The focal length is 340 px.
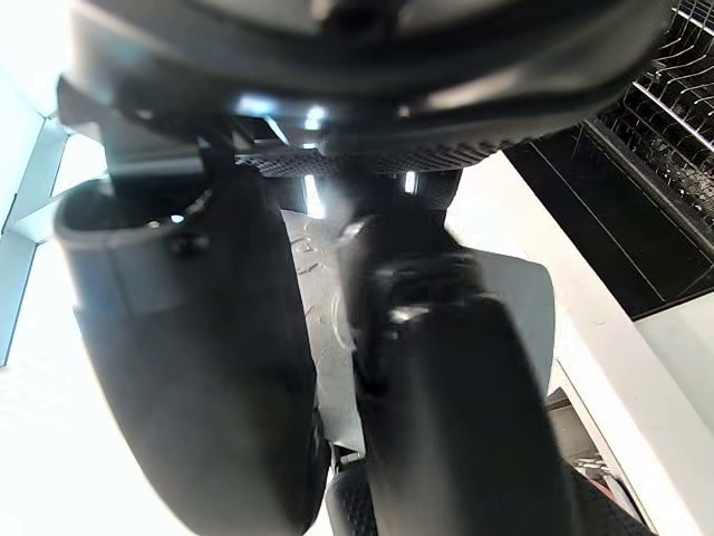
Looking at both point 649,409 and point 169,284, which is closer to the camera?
point 169,284

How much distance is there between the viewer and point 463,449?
0.045 metres

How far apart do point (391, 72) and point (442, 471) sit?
2.19 inches

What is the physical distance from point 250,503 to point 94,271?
0.156 ft

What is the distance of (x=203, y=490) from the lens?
56 millimetres

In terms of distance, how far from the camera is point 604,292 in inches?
10.21

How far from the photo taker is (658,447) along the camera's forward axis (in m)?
0.212

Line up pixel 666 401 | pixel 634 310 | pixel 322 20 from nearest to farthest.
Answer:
pixel 322 20 < pixel 666 401 < pixel 634 310

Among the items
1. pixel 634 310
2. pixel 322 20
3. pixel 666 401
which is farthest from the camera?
pixel 634 310

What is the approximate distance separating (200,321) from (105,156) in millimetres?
27

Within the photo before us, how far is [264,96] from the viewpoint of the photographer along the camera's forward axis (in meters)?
0.046

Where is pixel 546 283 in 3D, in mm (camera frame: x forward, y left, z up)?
(96, -52, -2)

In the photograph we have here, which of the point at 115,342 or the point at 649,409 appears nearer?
the point at 115,342

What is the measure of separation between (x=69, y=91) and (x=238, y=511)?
0.236ft

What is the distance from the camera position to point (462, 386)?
45mm

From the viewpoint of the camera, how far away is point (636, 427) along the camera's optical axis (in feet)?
0.726

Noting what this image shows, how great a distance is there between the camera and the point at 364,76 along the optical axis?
4.5cm

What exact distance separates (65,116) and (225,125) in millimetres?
22

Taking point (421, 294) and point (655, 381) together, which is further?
point (655, 381)

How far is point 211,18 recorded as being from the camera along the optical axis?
0.039 m

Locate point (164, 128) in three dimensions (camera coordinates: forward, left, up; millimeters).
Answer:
(48, 28, 21)

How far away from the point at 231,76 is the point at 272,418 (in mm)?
53

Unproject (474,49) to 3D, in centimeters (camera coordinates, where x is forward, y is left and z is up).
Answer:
(4.3, -1.4, 2.9)
